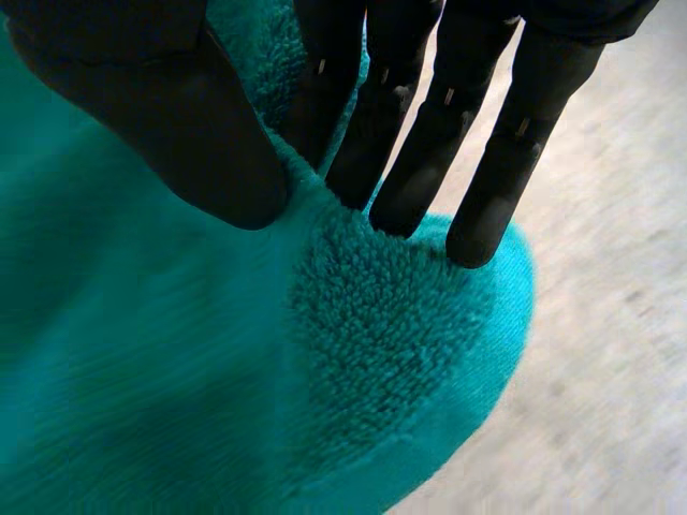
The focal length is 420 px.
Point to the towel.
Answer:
(215,376)

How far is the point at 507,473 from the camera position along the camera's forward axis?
0.451m
